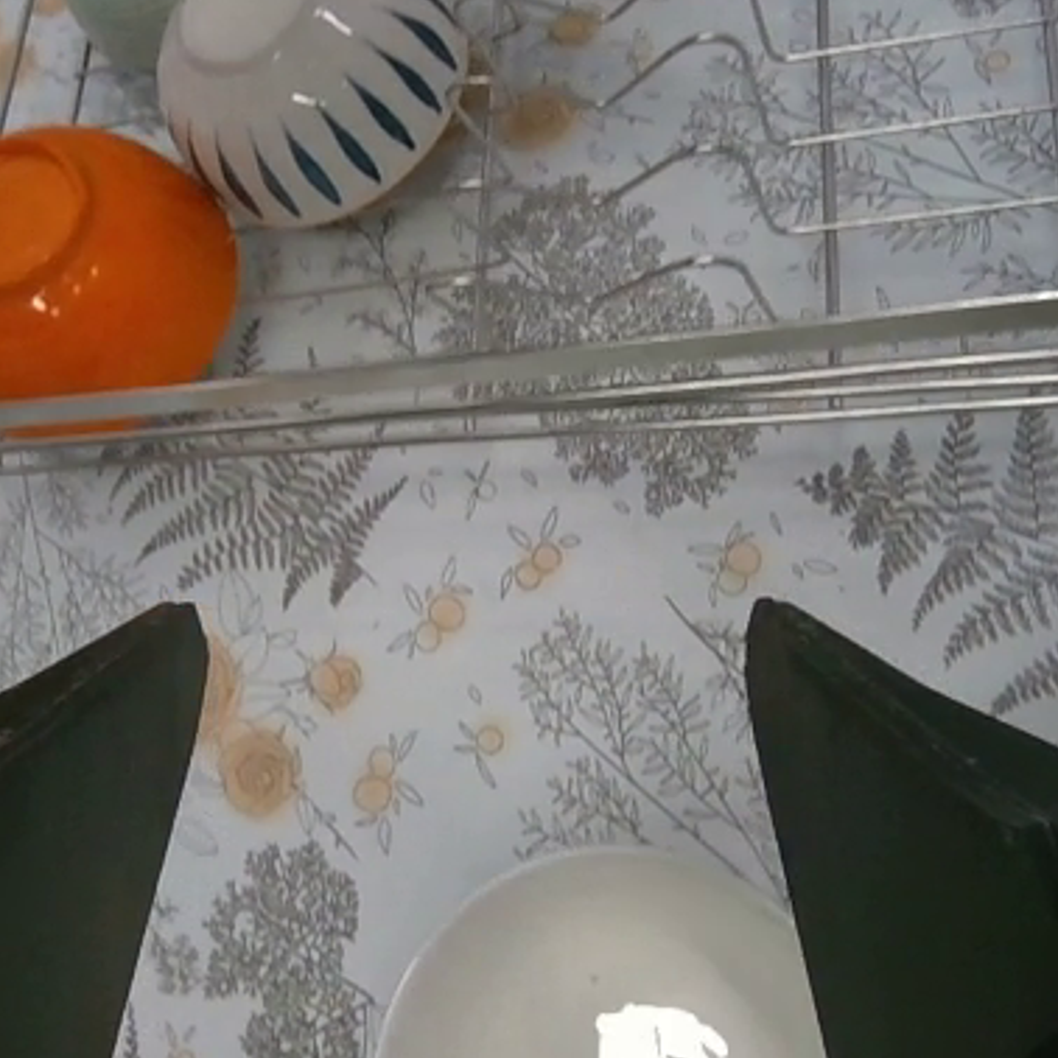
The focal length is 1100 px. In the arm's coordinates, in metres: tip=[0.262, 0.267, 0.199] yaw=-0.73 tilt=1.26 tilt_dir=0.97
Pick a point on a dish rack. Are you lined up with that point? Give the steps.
Dish rack: pixel (832, 132)
Where the gripper would land, going straight down: (712, 770)
Offset right in the picture ≈ 0.053 m
Offset up in the picture ≈ 0.197 m
Picture right, in the arm's axes = (cos(yaw), sin(yaw)) = (cos(-0.73), sin(-0.73)) = (0.745, -0.667)
Picture up, in the arm's axes = (-sin(yaw), cos(yaw)) = (0.667, 0.745)
Move = offset right × picture right + offset up × picture up = 0.053 × (0.745, -0.667) + 0.197 × (0.667, 0.745) = (0.171, 0.111) m
New position = tip + move = (0.262, 0.267) + (0.171, 0.111) = (0.433, 0.378) m
Length of the move = √(0.171² + 0.111²) = 0.204 m
Lined up (within 0.02 m)? 0.204 ≥ 0.02, so no
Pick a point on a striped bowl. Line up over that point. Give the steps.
Striped bowl: pixel (317, 48)
Where the gripper would land, going straight down: (712, 770)
Offset right in the picture ≈ -0.093 m
Offset up in the picture ≈ 0.213 m
Picture right, in the arm's axes = (cos(yaw), sin(yaw)) = (cos(-0.73), sin(-0.73)) = (0.745, -0.667)
Picture up, in the arm's axes = (-sin(yaw), cos(yaw)) = (0.667, 0.745)
Move = offset right × picture right + offset up × picture up = -0.093 × (0.745, -0.667) + 0.213 × (0.667, 0.745) = (0.073, 0.221) m
New position = tip + move = (0.262, 0.267) + (0.073, 0.221) = (0.335, 0.488) m
Length of the move = √(0.073² + 0.221²) = 0.233 m
Already lined up (within 0.02 m)? 0.233 ≥ 0.02, so no
